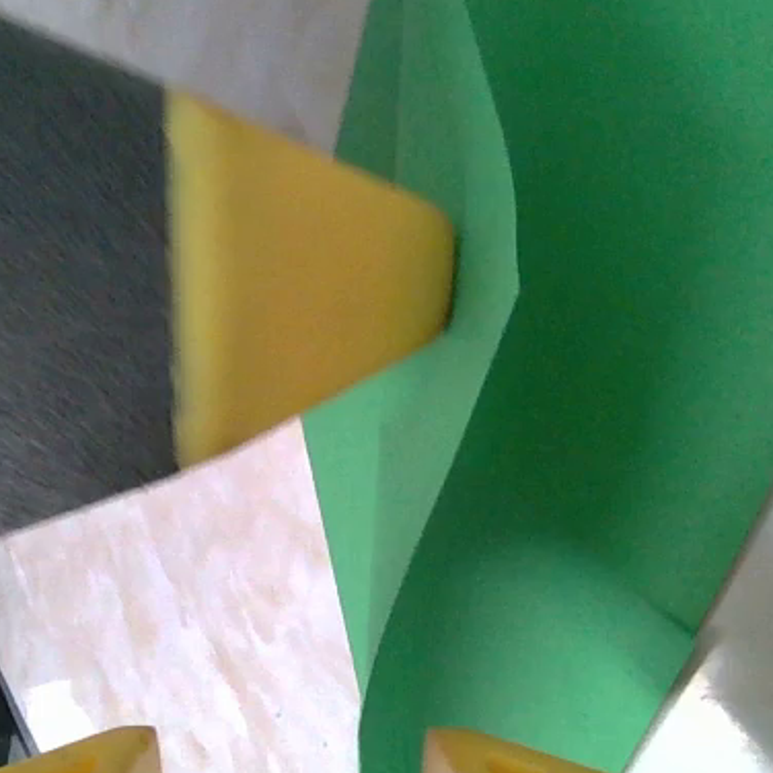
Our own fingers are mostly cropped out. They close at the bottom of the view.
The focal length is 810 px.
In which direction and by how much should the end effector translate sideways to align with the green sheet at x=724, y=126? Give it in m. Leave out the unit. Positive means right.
0.05
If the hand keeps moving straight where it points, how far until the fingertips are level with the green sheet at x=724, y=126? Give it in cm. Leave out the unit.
3
